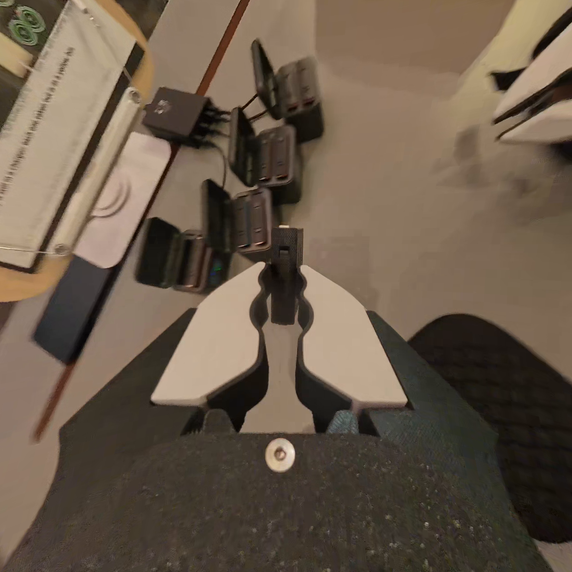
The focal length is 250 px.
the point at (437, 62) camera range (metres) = 0.307
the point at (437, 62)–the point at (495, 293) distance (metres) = 0.291
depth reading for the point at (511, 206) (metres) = 0.259
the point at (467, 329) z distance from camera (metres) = 0.235
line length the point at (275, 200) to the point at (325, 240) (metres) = 0.083
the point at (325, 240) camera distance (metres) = 0.305
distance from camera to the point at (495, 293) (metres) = 0.251
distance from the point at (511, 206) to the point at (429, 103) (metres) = 0.158
